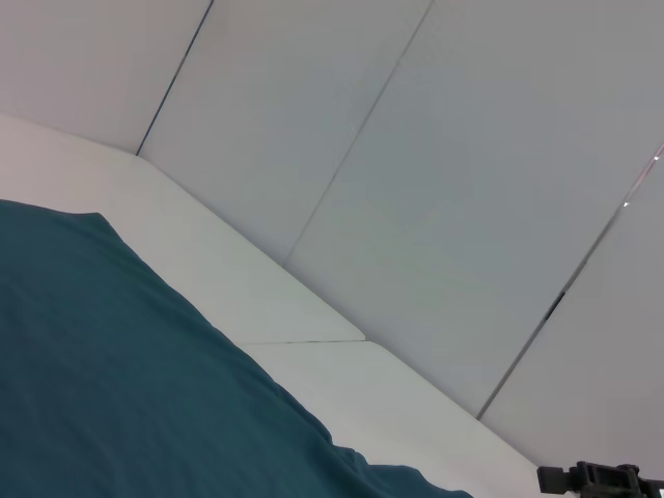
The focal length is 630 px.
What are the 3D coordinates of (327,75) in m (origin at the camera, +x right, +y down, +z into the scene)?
(0.004, -0.287, 1.019)

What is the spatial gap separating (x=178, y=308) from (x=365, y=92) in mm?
507

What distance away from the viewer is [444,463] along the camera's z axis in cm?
66.2

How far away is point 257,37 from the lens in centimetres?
108.9

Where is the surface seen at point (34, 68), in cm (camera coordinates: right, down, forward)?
(-43.5, -27.7, 95.8)

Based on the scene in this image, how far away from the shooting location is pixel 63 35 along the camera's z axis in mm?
965

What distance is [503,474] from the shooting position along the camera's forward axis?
72.3 centimetres

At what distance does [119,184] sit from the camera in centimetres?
95.3

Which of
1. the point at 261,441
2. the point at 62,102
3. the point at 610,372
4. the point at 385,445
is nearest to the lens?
the point at 261,441

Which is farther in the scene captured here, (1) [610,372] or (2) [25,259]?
(1) [610,372]

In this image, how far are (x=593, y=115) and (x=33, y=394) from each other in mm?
724

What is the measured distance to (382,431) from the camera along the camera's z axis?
2.127 feet

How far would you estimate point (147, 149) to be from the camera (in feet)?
3.888

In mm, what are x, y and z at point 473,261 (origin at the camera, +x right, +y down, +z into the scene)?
(206, 12, 879)

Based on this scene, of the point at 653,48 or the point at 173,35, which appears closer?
the point at 653,48

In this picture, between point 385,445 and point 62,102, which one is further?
point 62,102

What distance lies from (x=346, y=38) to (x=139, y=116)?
0.406 m

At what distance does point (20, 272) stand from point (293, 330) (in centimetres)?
33.3

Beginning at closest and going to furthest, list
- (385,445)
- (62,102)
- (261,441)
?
(261,441)
(385,445)
(62,102)

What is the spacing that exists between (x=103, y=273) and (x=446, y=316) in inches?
18.74

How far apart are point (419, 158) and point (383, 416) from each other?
16.07 inches

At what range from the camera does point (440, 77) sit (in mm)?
925

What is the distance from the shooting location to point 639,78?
31.38 inches
